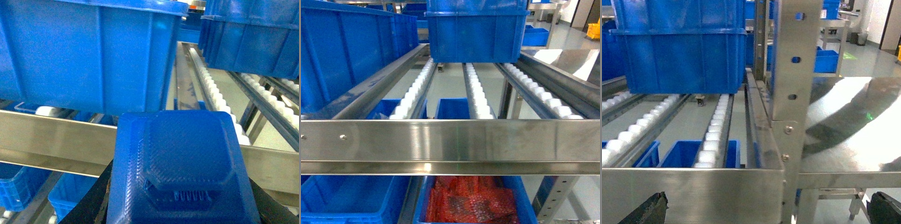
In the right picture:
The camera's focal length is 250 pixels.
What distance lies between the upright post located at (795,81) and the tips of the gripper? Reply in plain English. From the fingertips, the distance to the upright post located at (795,81) comes to 25.0 cm.
